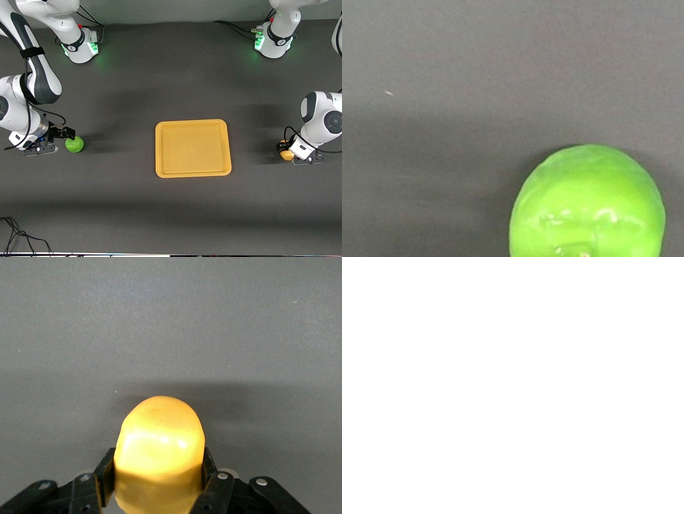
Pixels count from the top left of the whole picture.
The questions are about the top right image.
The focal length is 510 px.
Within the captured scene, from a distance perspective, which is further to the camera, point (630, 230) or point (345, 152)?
point (345, 152)

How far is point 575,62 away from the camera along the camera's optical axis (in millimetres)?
271

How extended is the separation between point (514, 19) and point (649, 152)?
0.102 meters

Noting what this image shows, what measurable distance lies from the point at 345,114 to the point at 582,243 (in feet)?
0.504

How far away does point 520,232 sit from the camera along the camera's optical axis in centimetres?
23.8

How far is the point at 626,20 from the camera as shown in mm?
263

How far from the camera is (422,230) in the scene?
0.305 meters

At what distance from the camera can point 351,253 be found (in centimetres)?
31.4

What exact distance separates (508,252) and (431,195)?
0.181ft

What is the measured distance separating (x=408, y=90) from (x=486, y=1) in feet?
0.210

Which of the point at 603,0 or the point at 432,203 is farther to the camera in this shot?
the point at 432,203

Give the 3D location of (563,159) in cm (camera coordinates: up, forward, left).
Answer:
(-1.6, 25.9, -2.6)

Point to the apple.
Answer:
[586,228]

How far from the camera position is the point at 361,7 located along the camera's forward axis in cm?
28.2

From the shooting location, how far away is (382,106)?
29.2cm

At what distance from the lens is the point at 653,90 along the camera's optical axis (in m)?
0.268

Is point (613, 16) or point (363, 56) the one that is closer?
point (613, 16)

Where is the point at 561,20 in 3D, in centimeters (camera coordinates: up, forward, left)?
(5.6, 26.8, -2.6)
